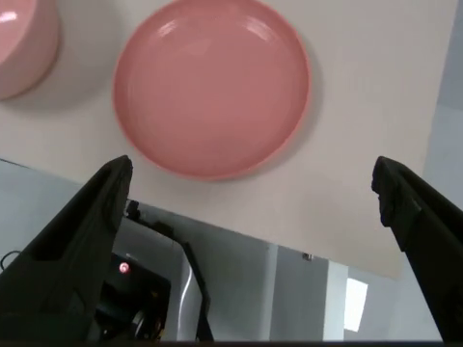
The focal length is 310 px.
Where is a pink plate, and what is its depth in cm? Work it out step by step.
Pixel: (211, 95)
Opposite edges: (114, 90), (309, 90)
Apparent size = 309 - 114 = 195 px
Actual size: about 17.2 cm
Depth = focal length * actual size / apparent size = 310 * 17.2 / 195 = 27.3 cm
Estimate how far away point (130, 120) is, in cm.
28.7
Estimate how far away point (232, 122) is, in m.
0.283
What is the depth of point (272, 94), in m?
0.273
